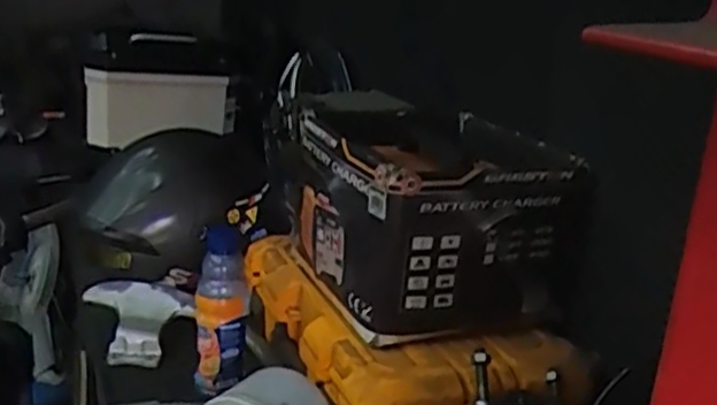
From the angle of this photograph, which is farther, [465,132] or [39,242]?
[39,242]

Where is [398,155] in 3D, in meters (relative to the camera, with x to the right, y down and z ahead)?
(0.054, -0.063, 1.036)

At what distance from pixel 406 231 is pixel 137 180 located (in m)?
0.54

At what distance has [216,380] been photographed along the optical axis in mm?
941

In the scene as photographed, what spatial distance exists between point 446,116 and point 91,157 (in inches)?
32.18

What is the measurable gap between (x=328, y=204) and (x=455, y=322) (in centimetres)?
21.8

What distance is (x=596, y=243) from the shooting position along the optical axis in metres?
0.94

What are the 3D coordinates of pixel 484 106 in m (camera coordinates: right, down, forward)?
(0.187, -0.143, 1.137)

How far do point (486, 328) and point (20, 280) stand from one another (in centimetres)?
193.2

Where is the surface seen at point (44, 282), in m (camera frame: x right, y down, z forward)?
(-0.941, 0.239, 2.289)

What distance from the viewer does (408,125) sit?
1107 millimetres

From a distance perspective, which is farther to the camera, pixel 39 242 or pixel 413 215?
pixel 39 242

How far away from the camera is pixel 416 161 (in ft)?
3.45

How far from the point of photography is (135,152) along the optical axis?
1.17m

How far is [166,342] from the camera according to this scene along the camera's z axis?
1.06 metres

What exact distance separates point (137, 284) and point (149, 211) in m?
0.11

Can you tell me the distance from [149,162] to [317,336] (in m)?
0.42

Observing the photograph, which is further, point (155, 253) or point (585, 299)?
point (155, 253)

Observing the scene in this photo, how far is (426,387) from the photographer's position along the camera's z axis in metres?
0.81

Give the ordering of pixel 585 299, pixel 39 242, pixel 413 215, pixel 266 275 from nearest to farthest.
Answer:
pixel 413 215 < pixel 585 299 < pixel 266 275 < pixel 39 242

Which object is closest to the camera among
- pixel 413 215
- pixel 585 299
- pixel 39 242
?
pixel 413 215

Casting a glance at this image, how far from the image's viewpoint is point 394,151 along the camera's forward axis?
103.4 cm

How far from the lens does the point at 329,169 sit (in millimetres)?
945
